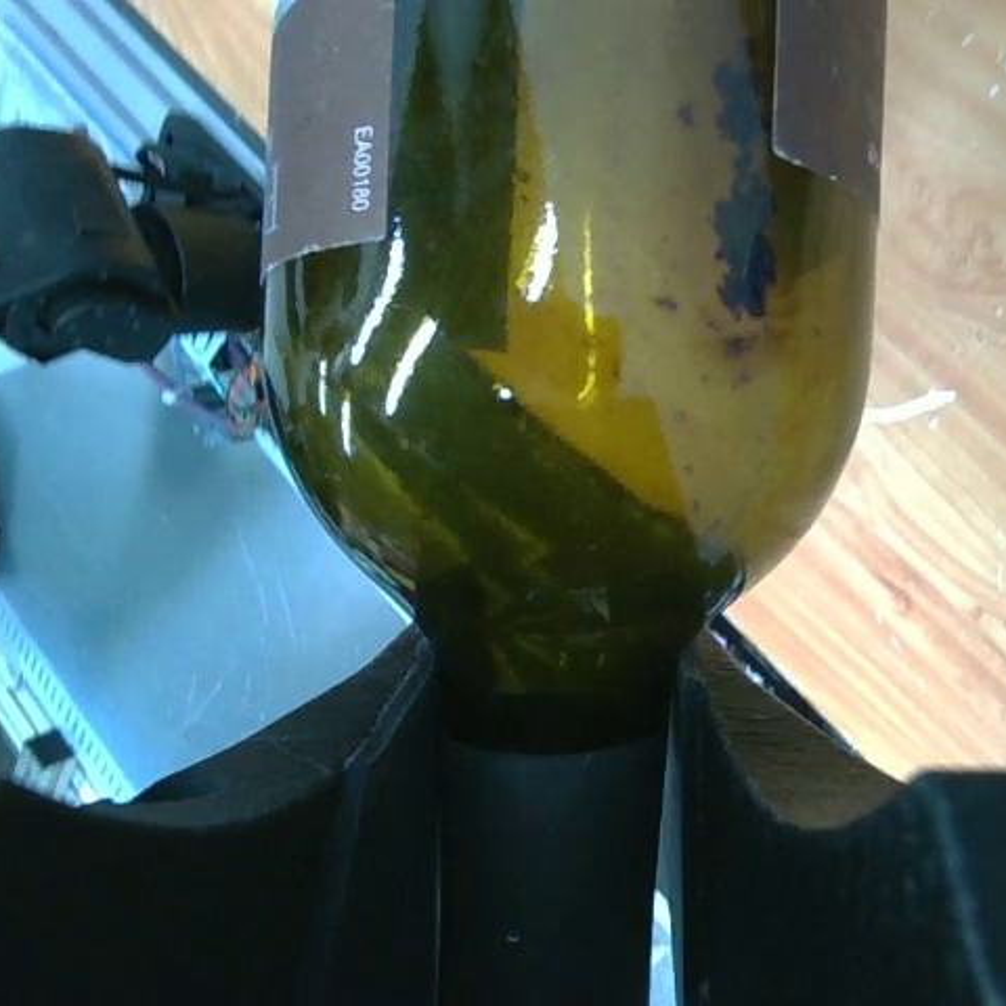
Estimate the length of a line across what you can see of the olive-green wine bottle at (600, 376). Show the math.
Real span ~ 6.7 cm
Edge pixels: (267, 376), (866, 376)
Span in the image = 866 - 267 = 599 px
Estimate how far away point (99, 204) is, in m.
0.358
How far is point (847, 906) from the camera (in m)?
0.046
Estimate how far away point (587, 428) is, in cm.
8.6
